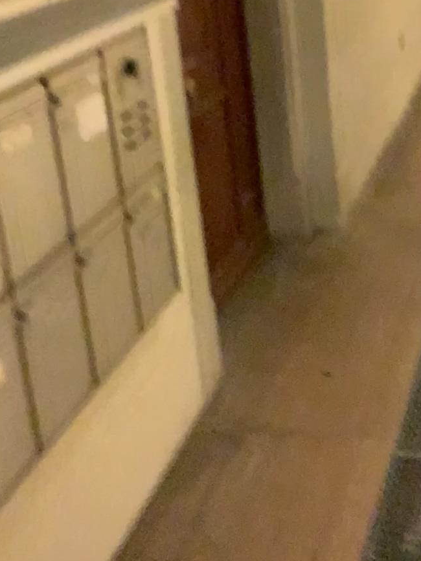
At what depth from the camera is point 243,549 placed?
2857 millimetres

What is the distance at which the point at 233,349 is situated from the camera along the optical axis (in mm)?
3929

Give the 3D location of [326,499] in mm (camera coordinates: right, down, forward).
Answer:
(330, 626, 3018)

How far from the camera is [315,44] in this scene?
463 cm

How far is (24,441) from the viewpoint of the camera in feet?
7.34

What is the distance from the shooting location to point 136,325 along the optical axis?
2.84 metres

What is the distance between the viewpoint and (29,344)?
2.22 meters

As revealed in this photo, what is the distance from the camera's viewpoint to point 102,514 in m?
2.73

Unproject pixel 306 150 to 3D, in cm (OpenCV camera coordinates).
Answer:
(44, -60, 474)

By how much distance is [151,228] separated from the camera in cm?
287

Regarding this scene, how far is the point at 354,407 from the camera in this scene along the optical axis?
11.4 ft

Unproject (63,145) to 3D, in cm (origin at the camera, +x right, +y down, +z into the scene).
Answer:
(-33, -30, 232)
